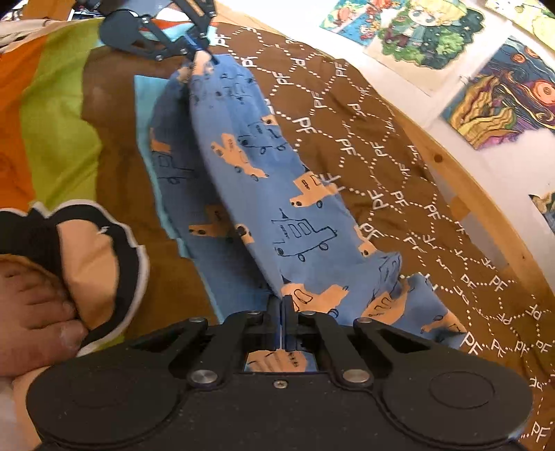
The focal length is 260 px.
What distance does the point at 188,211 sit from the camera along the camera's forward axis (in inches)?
8.76

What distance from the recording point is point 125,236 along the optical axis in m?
0.166

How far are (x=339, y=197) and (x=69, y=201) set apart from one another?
0.296 m

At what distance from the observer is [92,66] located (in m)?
0.191

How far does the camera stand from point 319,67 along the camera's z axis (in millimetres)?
420

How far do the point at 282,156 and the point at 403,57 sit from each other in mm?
560

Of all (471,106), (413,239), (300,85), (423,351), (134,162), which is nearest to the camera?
(423,351)

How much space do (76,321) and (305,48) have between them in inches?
22.53

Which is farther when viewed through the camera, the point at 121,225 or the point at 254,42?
the point at 254,42

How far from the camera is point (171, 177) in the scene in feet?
0.770

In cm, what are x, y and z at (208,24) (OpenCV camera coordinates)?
(-7.9, -23.4, 20.3)

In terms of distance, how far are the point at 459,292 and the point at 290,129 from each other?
13.20 inches

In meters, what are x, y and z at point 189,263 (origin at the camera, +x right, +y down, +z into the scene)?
(-0.065, 0.018, 0.177)

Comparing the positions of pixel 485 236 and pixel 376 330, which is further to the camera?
pixel 485 236

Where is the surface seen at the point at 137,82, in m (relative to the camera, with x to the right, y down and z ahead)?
(-0.175, -0.191, 0.239)

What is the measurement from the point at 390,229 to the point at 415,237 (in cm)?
6.3

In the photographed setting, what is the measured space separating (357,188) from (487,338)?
287 millimetres

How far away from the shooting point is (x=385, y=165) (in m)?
0.439

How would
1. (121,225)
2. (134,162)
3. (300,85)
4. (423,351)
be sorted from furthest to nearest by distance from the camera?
1. (300,85)
2. (134,162)
3. (121,225)
4. (423,351)

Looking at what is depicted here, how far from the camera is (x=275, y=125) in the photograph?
0.339 m

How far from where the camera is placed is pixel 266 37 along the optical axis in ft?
1.257

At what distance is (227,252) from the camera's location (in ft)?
0.682
